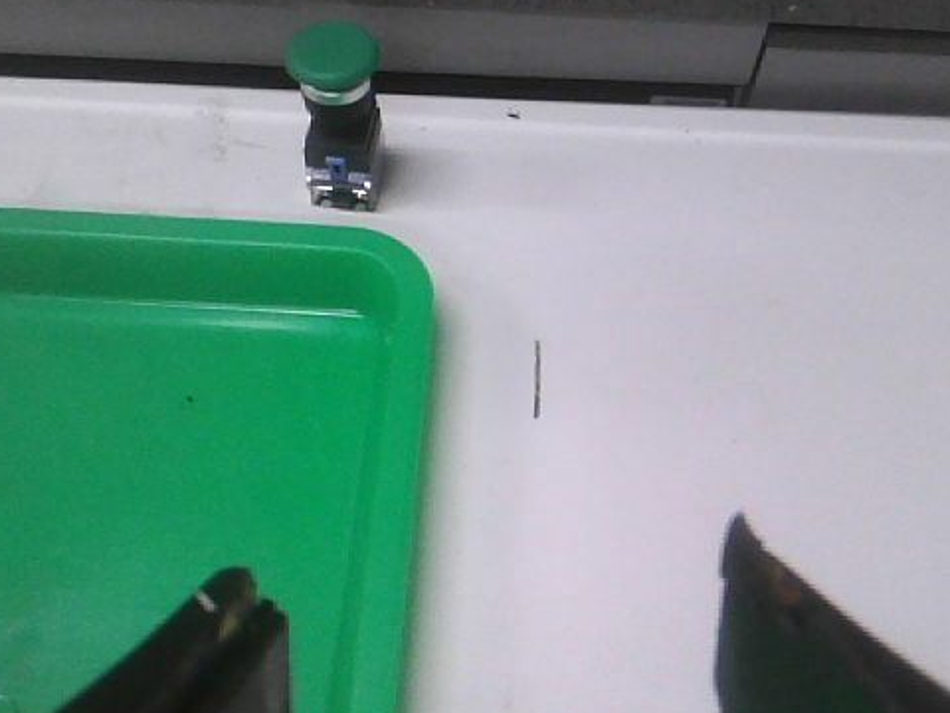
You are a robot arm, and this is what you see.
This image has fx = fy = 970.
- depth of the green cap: 38.8 cm.
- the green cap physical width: 3.6 cm.
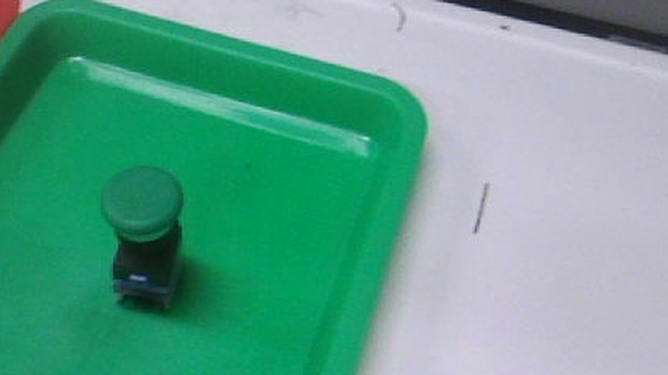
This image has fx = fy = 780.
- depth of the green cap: 35.3 cm.
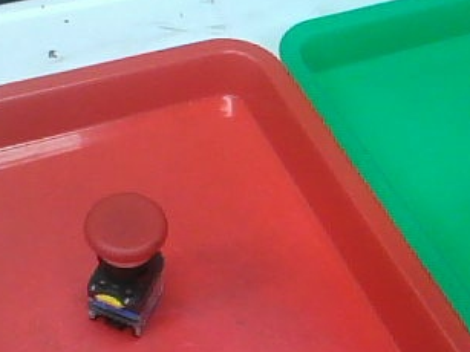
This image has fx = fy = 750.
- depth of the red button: 34.0 cm.
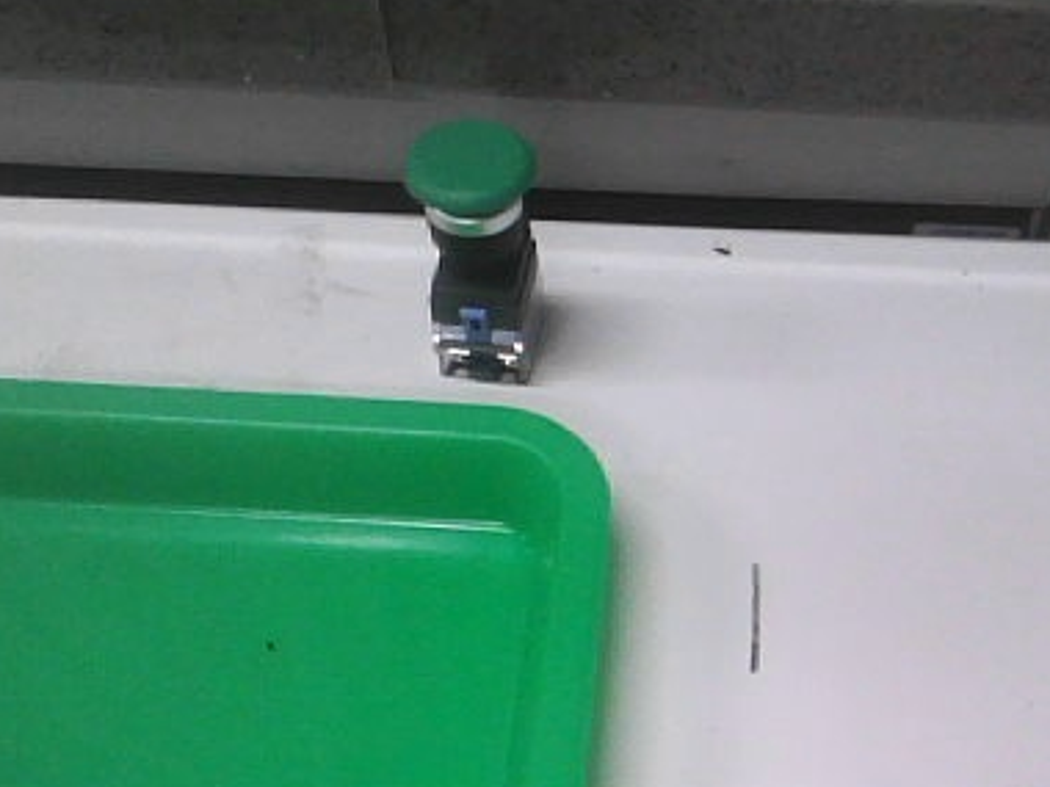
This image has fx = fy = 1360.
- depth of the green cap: 38.9 cm.
